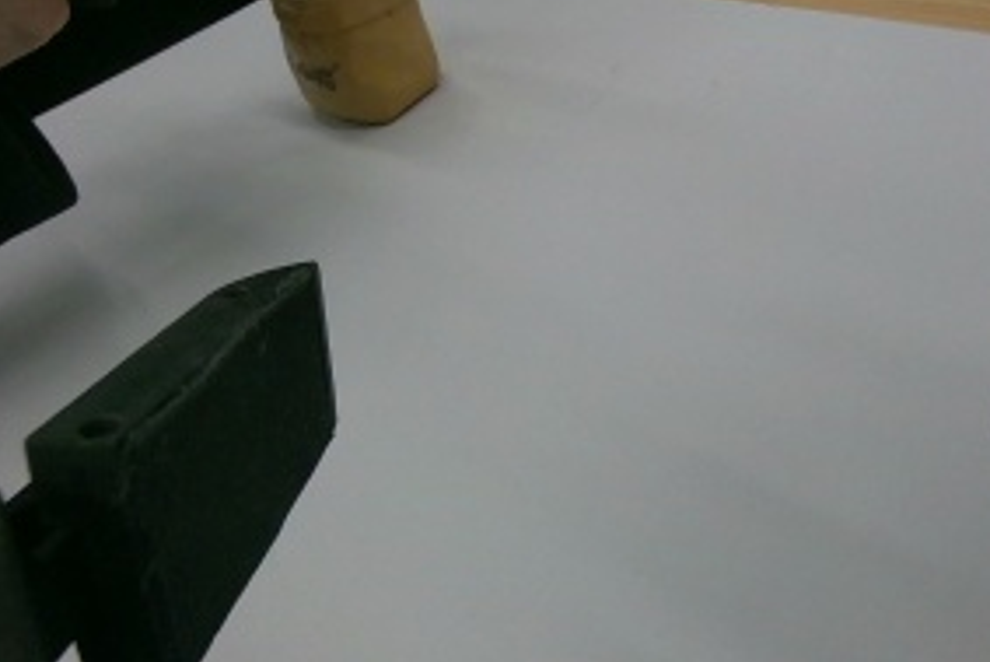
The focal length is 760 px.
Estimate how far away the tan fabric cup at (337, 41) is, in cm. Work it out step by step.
Actual size: about 7.6 cm
Endpoints: (287, 58), (420, 14)
Size in pixels = sqrt((420 - 287)^2 + (58 - 14)^2) = 140 px
Depth = focal length * actual size / size in pixels = 760 * 7.6 / 140 = 41.3 cm
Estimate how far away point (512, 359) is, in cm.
27.8
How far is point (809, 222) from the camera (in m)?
0.307
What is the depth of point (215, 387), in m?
0.069
